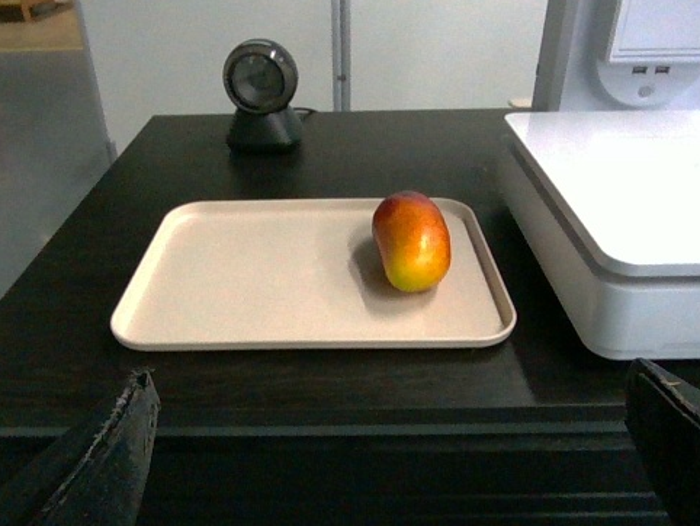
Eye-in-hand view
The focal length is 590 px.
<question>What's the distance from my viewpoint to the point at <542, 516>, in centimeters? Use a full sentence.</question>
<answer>The scene depth at the point at <542, 516> is 40.4 centimetres.</answer>
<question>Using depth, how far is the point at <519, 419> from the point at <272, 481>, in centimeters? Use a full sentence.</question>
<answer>Between the point at <519, 419> and the point at <272, 481>, the distance is 16.6 centimetres.</answer>
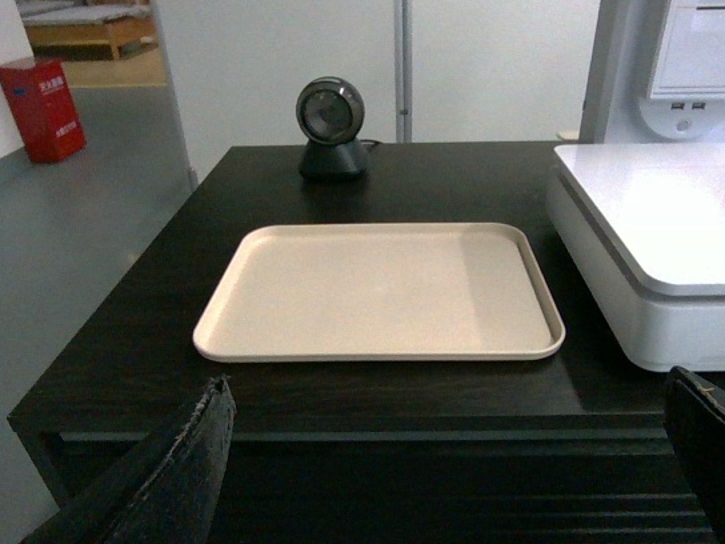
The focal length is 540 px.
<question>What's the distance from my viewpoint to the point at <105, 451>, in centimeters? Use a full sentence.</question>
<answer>The scene depth at the point at <105, 451> is 41.5 centimetres.</answer>
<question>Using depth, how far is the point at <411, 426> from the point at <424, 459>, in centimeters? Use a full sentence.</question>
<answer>Between the point at <411, 426> and the point at <424, 459>, the distance is 2.5 centimetres.</answer>
